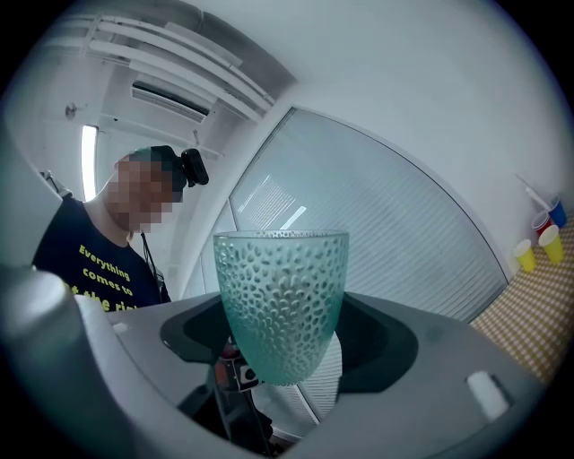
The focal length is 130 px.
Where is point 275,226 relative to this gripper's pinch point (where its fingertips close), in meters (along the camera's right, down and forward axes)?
(-0.063, -0.056, 0.718)

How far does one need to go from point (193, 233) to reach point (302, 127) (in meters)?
2.37

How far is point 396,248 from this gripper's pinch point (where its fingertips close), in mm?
511

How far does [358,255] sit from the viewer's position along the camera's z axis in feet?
1.65

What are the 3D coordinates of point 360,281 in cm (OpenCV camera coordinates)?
(29.4, 22.0, 47.6)

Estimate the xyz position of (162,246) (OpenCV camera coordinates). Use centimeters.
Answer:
(-261.3, 42.4, 222.5)

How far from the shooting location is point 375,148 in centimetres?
48.5

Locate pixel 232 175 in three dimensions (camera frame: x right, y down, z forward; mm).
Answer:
(-585, -556, 1342)

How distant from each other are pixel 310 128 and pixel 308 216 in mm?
582

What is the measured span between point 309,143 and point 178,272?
377.5 centimetres

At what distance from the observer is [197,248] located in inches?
72.36

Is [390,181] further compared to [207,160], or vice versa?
[207,160]

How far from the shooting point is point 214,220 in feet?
4.90

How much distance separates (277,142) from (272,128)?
19.7 cm

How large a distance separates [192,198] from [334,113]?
246.3cm

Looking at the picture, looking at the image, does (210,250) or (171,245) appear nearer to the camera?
(210,250)

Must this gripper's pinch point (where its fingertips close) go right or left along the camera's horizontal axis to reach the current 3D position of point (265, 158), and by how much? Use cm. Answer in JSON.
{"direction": "left", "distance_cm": 16.3}

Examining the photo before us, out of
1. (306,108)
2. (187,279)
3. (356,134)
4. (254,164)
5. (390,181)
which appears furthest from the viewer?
(187,279)

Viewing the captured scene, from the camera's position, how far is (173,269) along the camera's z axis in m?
2.54

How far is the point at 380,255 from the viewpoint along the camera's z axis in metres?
0.45

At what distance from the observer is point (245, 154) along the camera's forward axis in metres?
1.23

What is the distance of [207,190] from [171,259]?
6.761 ft

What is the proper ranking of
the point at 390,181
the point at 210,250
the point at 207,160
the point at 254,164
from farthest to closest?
the point at 207,160 > the point at 210,250 > the point at 254,164 > the point at 390,181

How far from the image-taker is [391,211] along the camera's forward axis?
438mm

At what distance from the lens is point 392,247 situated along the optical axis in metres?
0.42

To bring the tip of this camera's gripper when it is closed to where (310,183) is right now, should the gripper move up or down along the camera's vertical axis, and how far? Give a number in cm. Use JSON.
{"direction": "up", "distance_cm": 28.8}

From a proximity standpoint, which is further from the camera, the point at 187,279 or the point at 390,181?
the point at 187,279
